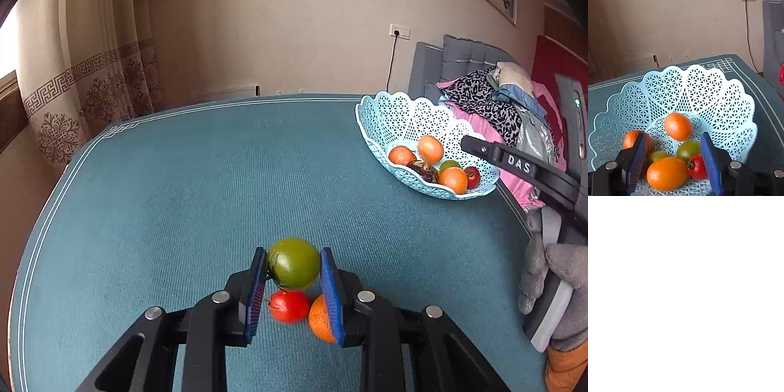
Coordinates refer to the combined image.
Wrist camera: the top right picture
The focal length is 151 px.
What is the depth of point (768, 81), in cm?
139.4
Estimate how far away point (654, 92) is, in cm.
26.8
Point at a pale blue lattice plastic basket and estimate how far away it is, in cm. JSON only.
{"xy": [699, 88], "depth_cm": 24.9}
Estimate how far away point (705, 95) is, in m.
0.242
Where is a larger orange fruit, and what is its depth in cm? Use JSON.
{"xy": [667, 173], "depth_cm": 13.4}
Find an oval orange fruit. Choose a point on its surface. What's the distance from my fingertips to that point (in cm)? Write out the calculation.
Where the fingertips would meet: pixel (674, 138), depth: about 12.9 cm
Oval orange fruit: pixel (678, 126), depth: about 19.1 cm
Forward = object depth - fingertip depth = 19.1 - 12.9 = 6.2 cm
Right of the fingertips: about 0.6 cm
Down from the fingertips: about 0.1 cm
Distance = sqrt(forward^2 + right^2 + down^2) = sqrt(6.2^2 + 0.6^2 + 0.1^2) = 6.2 cm
